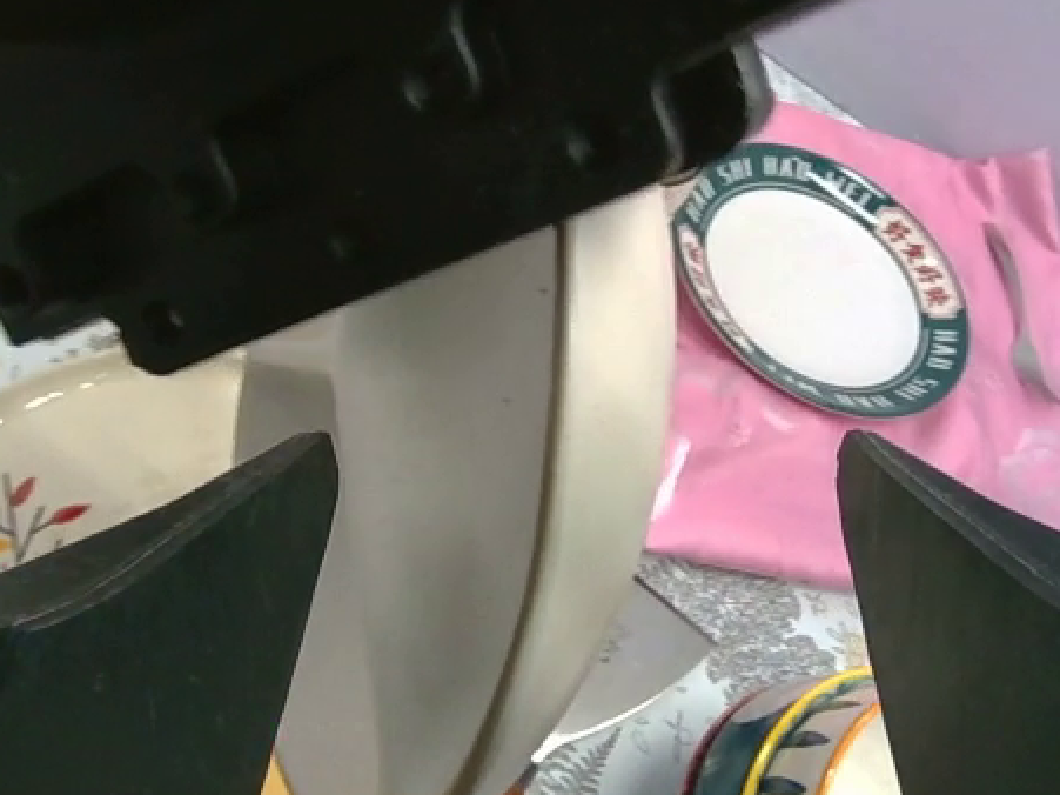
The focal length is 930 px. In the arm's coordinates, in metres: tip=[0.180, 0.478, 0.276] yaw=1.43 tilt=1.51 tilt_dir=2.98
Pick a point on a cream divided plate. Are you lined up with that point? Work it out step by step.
Cream divided plate: at (440, 386)
Going straight down, the gripper lands at: (582, 455)
Gap right in the image ≈ -0.018 m
Gap up in the image ≈ 0.038 m
Image right, in the arm's axes = (cos(yaw), sin(yaw)) = (cos(1.43), sin(1.43)) = (0.140, 0.990)
Image up, in the arm's axes = (-sin(yaw), cos(yaw)) = (-0.990, 0.140)
Move = gap right · image right + gap up · image up = -0.018 · (0.140, 0.990) + 0.038 · (-0.990, 0.140) = (-0.040, -0.012) m
New position = tip + move = (0.180, 0.478) + (-0.040, -0.012) = (0.140, 0.466) m
Distance to move = √((-0.040)² + (-0.012)²) = 0.042 m
Lined up (within 0.02 m)? 0.042 ≥ 0.02, so no
